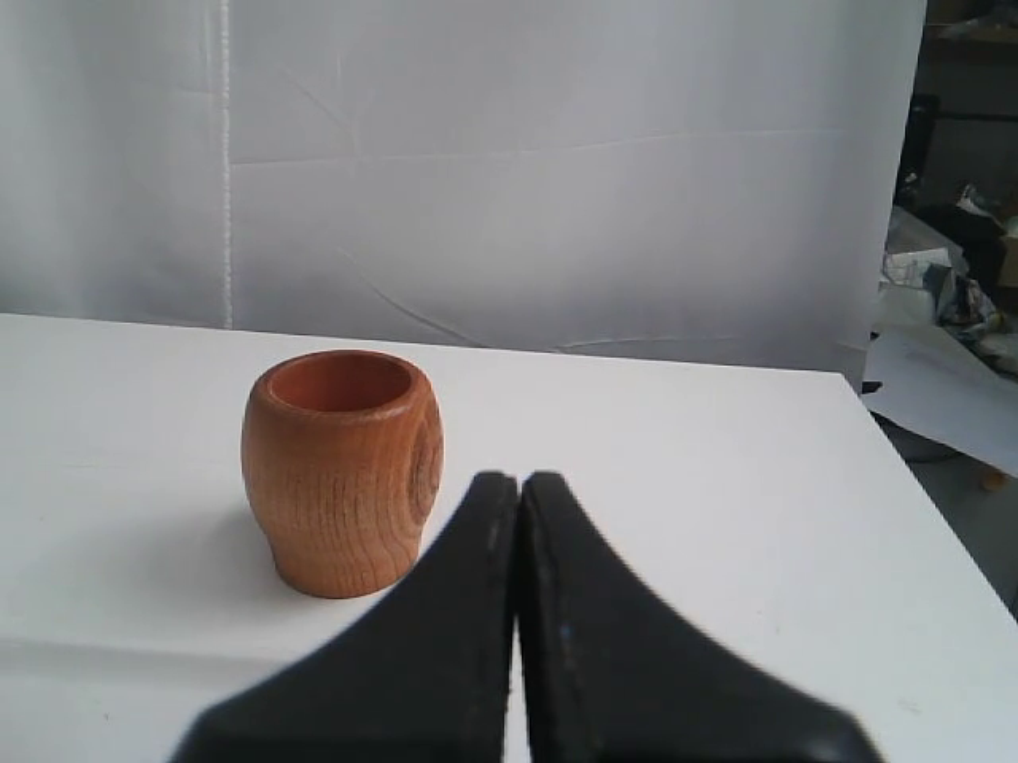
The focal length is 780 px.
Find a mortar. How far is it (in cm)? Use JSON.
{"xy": [342, 471], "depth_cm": 38.3}
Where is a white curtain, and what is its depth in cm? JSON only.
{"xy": [557, 159], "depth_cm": 77.6}
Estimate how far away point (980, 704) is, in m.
0.39
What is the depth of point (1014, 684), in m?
0.40
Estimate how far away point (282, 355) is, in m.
0.75
